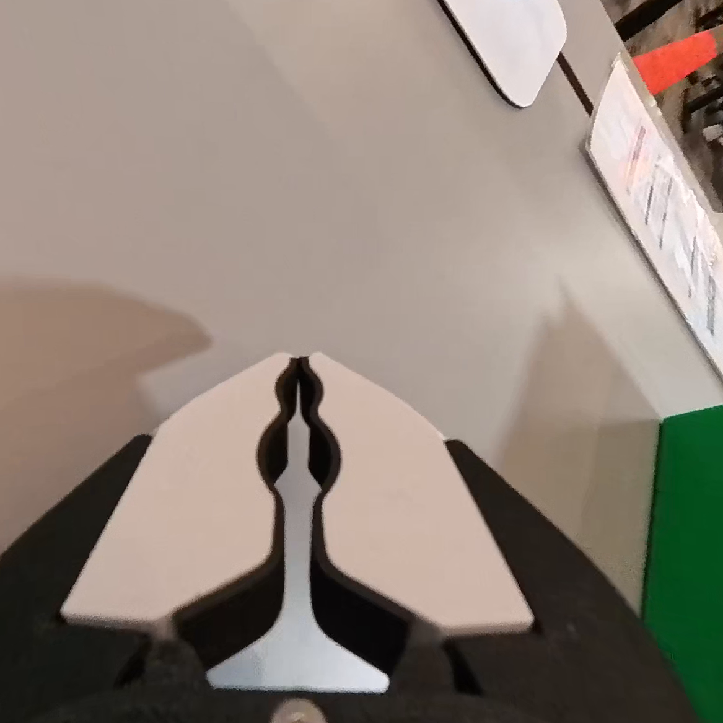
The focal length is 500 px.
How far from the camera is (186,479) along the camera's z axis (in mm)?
82

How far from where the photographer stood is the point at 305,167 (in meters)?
0.196

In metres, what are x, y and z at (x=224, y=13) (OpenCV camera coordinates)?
(-0.052, -0.128, 0.186)

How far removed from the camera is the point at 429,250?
237 millimetres

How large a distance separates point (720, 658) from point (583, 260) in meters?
0.228

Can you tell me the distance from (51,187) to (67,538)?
0.334 feet

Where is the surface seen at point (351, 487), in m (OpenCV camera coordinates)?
(-0.002, 0.022, 0.085)

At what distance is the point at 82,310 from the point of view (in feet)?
0.410

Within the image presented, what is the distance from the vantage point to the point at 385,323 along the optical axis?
20.5 centimetres

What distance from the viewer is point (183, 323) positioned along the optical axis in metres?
0.144

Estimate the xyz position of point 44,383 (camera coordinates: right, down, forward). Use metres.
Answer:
(-0.079, 0.006, 0.114)

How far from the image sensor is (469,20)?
0.312m

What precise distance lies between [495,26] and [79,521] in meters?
0.371

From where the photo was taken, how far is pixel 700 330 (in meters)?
0.469

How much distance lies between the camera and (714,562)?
27.8 cm
